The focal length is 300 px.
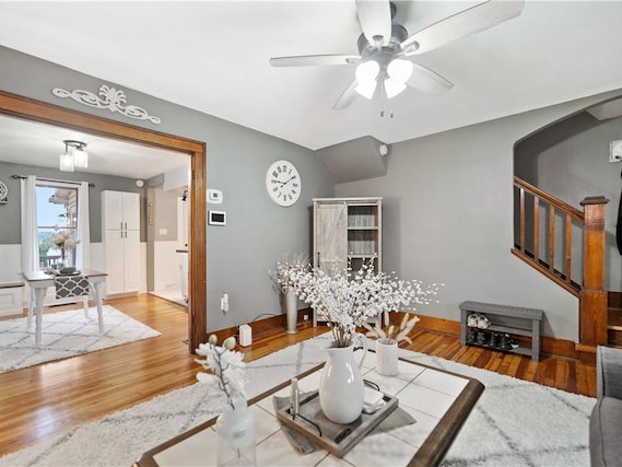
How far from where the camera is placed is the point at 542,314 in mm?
2913

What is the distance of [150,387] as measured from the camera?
2.23 metres

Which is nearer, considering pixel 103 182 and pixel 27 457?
pixel 27 457

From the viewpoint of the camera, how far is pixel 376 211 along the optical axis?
411 centimetres

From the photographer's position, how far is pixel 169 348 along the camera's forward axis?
303 centimetres

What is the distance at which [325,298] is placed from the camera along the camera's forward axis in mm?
1188

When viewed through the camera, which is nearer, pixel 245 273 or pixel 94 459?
pixel 94 459

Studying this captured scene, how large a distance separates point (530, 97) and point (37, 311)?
5.30 metres

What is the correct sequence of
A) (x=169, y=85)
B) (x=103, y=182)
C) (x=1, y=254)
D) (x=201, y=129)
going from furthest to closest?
(x=103, y=182)
(x=1, y=254)
(x=201, y=129)
(x=169, y=85)

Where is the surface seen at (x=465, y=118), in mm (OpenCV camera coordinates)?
(1641, -1231, 3252)

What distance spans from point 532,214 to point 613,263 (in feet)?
2.86

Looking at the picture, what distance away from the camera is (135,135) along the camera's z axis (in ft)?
8.10

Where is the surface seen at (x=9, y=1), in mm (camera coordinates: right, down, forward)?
(-1634, -1254, 1520)

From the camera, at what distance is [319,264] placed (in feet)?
12.8

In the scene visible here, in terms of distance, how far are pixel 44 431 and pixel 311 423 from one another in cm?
179

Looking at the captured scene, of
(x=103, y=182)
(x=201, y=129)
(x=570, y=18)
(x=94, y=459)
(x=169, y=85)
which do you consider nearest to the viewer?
(x=94, y=459)

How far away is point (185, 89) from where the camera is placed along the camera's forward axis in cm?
247

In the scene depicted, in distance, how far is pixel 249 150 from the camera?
339 centimetres

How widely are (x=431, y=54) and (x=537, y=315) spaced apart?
2.46 m

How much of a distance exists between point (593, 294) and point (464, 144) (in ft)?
6.12

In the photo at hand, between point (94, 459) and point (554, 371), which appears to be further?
point (554, 371)

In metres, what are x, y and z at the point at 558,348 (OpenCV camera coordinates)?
(2.31, 1.08, 2.89)

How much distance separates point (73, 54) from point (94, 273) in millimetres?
2502
